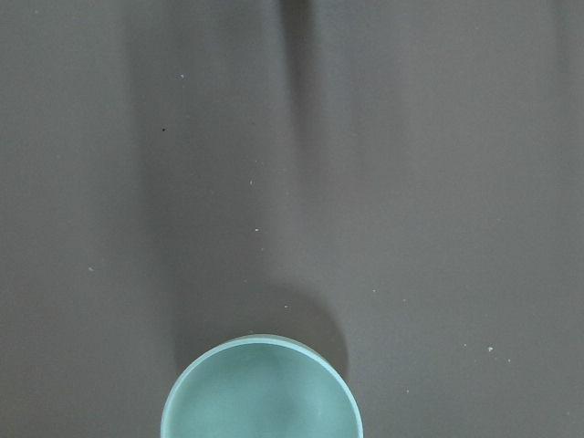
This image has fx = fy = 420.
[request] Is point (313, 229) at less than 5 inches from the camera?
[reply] Nope
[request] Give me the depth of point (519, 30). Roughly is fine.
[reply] The z-distance from the camera to point (519, 30) is 12 inches.
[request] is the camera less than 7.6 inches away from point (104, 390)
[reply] Nope
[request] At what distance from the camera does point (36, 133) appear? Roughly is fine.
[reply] The distance between the lens and point (36, 133) is 12 inches.
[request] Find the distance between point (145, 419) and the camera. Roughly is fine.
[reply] From where the picture was taken, point (145, 419) is about 13 inches away.
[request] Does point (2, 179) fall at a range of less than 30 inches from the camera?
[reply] Yep
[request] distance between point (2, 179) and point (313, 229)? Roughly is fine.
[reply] distance from point (2, 179) to point (313, 229) is roughly 9 inches
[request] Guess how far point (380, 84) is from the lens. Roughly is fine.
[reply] The depth at point (380, 84) is 12 inches.
